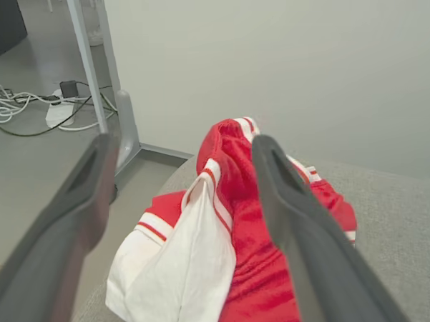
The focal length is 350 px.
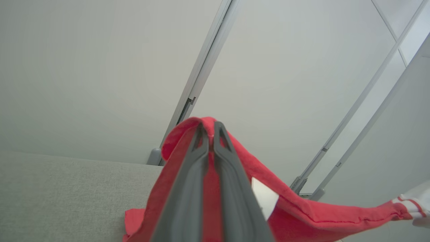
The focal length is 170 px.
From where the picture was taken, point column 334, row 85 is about 36.2 inches away.
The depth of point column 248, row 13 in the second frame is 23.4 inches.
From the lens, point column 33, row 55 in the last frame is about 16.6 inches away.
